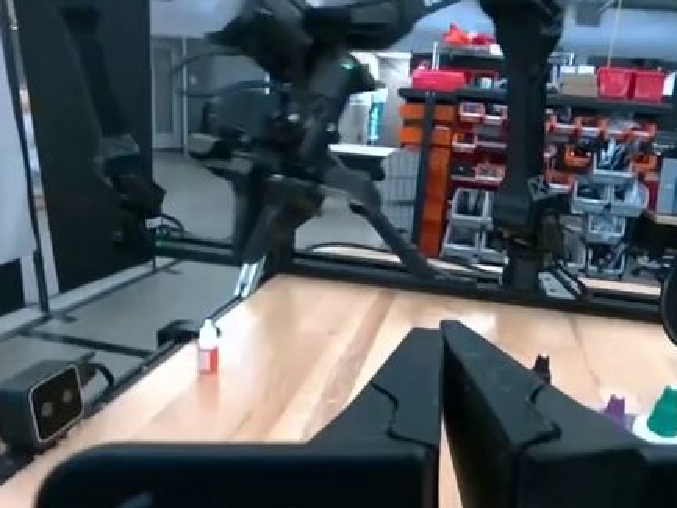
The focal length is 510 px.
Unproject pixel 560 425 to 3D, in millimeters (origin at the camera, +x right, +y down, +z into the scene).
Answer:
(27, 21, 60)

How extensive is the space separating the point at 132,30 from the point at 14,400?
2.79m

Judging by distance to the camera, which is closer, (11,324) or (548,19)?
(548,19)

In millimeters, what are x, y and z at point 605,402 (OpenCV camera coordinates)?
(255, 142, 458)

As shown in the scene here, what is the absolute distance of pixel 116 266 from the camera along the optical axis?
2.98m

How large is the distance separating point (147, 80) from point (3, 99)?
76.8cm

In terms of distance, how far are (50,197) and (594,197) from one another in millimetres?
2454

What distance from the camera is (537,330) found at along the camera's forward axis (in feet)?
2.01

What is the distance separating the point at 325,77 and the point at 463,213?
2010 mm

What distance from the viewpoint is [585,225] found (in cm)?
203.6

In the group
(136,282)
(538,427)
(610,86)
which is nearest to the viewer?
(538,427)

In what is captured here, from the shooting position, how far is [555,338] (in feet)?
1.95

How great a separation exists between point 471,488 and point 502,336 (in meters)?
0.54

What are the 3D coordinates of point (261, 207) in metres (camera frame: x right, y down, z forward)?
(-0.061, -0.038, 0.425)

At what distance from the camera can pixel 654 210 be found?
194.9cm

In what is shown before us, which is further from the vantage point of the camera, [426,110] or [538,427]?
[426,110]

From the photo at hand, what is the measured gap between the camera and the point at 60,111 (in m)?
2.48

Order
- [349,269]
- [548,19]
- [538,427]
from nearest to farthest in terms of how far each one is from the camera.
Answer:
[538,427] → [548,19] → [349,269]

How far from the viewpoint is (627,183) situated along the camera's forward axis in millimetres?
1955

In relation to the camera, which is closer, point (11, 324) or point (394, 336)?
point (394, 336)

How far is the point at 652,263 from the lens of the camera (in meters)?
2.03

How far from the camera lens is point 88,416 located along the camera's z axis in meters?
0.41

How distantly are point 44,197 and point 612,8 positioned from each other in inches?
171.80
